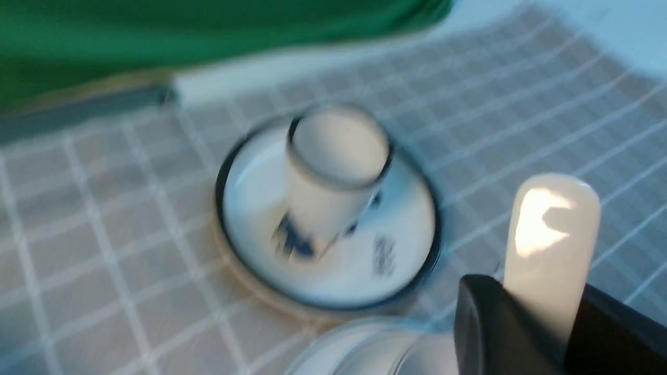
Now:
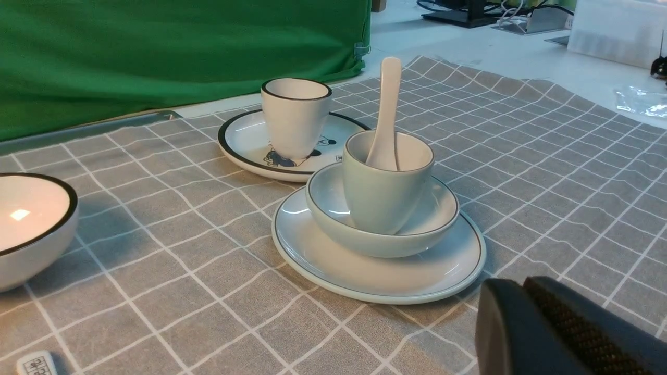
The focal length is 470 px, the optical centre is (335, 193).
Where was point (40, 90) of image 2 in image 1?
out of view
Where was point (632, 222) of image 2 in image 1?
out of view
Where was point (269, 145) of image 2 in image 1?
[285, 202]
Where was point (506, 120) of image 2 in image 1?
[615, 164]
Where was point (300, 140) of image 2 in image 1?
[330, 223]
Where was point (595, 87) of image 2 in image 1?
out of view
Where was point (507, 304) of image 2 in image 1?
on the gripper
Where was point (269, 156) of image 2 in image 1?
[283, 225]
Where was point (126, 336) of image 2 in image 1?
out of view
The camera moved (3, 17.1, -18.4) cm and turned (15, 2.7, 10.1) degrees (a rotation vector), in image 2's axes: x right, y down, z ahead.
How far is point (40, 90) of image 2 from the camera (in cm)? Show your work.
In image 1: out of view, so can't triangulate
Estimated depth ≈ 52.7 cm
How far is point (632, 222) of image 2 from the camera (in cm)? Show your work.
In image 1: out of view, so can't triangulate
Estimated depth ≈ 49.5 cm
